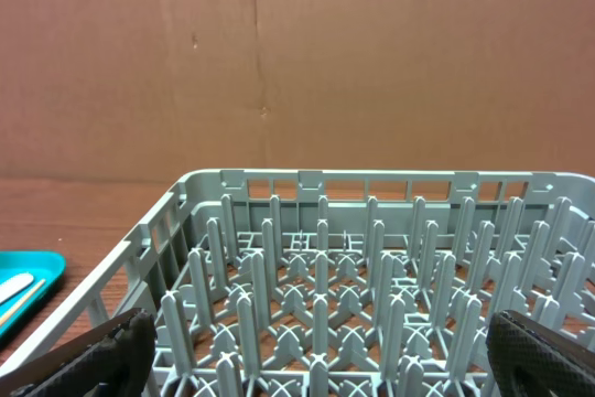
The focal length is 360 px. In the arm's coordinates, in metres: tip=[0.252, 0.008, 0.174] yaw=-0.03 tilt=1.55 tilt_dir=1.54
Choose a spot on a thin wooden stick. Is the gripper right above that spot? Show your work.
Thin wooden stick: at (11, 310)
Where the gripper would land: below the image
Gap right in the image ≈ -0.303 m
Gap up in the image ≈ 0.194 m
Image right, in the arm's axes = (cos(yaw), sin(yaw)) = (cos(-0.03), sin(-0.03)) = (1.000, -0.030)
Image up, in the arm's axes = (-sin(yaw), cos(yaw)) = (0.030, 1.000)
Move = gap right · image right + gap up · image up = -0.303 · (1.000, -0.030) + 0.194 · (0.030, 1.000) = (-0.297, 0.203) m
Goal = tip + move = (0.252, 0.008) + (-0.297, 0.203) = (-0.045, 0.211) m
Distance to move = √((-0.297)² + 0.203²) = 0.360 m
Lined up (within 0.02 m)? 0.360 ≥ 0.02, so no
